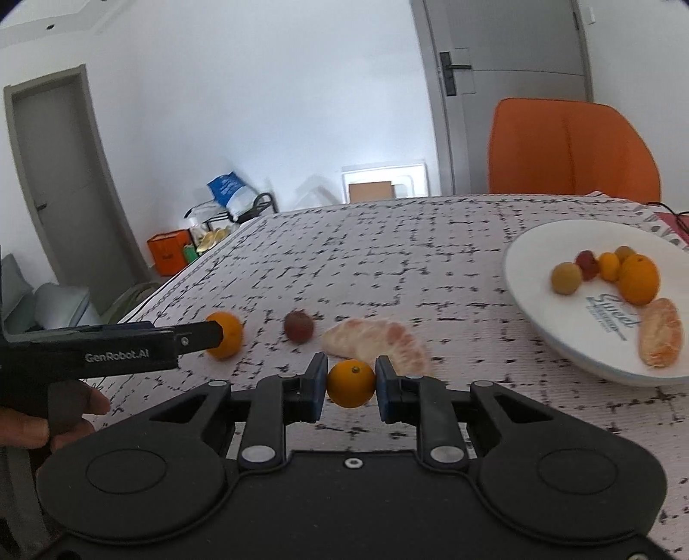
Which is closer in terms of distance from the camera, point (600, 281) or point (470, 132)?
point (600, 281)

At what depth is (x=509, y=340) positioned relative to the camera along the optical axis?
203mm

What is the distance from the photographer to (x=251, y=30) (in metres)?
1.355

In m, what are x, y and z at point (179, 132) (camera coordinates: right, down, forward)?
(-1.205, -1.054, 1.812)

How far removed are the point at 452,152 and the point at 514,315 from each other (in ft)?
4.886

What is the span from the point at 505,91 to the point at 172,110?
2.071m

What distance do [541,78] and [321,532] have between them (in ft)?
5.815

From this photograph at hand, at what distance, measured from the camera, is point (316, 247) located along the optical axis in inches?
15.67

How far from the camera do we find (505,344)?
200 millimetres

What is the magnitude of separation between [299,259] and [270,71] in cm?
166.4

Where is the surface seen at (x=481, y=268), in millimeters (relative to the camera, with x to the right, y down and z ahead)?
(118, -15, 281)

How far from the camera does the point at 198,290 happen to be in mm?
362

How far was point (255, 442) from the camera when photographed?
2.36 inches

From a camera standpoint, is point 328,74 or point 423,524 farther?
point 328,74

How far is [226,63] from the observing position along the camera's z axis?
58.86 inches

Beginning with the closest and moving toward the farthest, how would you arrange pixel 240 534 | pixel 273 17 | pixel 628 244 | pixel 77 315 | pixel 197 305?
pixel 240 534
pixel 628 244
pixel 197 305
pixel 77 315
pixel 273 17

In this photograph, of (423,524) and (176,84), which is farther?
(176,84)

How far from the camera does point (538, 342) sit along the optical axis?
0.193m

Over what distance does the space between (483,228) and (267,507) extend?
365mm

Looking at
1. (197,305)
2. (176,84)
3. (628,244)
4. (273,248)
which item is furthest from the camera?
(176,84)

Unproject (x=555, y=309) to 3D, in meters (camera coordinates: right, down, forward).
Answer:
(0.153, 0.019, 0.210)

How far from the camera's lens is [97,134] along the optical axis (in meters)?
1.770

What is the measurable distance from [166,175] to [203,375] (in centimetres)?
237.3
